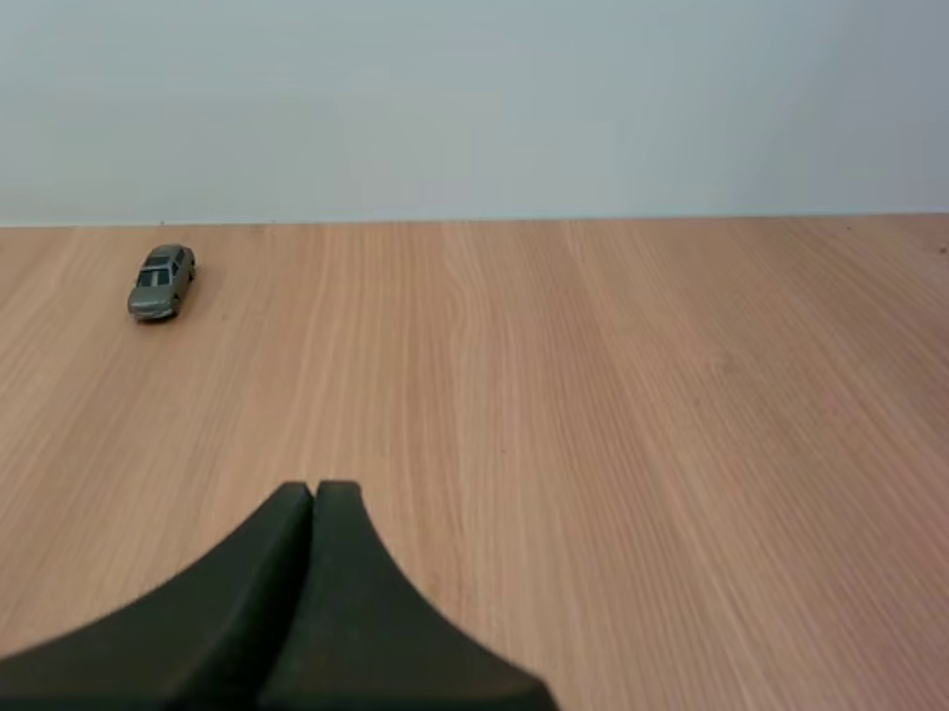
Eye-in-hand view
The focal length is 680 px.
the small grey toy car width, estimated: 2.7 cm
